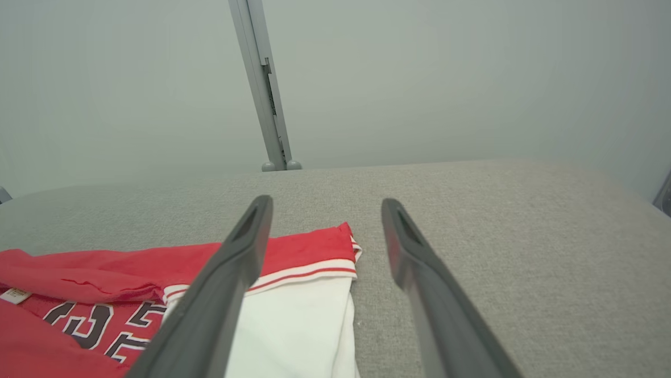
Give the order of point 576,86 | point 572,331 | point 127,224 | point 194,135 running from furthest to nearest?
point 194,135 > point 576,86 > point 127,224 > point 572,331

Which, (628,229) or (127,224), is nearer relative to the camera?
(628,229)

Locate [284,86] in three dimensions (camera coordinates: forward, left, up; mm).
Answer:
(631, 118, 236)

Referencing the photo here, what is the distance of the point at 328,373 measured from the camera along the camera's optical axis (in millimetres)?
174

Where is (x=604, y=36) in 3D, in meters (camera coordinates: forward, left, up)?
(0.524, -0.529, 0.298)

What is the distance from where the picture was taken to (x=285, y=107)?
65.9 centimetres

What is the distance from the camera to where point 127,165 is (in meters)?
0.775

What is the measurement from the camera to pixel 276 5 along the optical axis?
543 millimetres

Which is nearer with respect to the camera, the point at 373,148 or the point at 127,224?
the point at 127,224

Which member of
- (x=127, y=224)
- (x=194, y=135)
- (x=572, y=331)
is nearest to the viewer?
(x=572, y=331)

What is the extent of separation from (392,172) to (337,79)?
12.14 inches

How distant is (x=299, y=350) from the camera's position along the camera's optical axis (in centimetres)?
18.9

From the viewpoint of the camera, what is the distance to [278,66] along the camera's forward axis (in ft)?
1.995

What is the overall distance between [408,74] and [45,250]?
67.0cm

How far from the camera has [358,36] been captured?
22.17 inches

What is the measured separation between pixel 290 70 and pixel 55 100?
63.6 cm

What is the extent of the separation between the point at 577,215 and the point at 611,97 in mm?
506

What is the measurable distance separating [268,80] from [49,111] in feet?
2.025

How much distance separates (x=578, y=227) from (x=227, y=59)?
2.206ft

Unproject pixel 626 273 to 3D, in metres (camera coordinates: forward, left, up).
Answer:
(0.224, -0.243, -0.071)

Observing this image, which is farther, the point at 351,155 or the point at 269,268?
the point at 351,155

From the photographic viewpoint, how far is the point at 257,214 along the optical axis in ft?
0.307

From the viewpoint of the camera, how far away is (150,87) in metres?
0.648
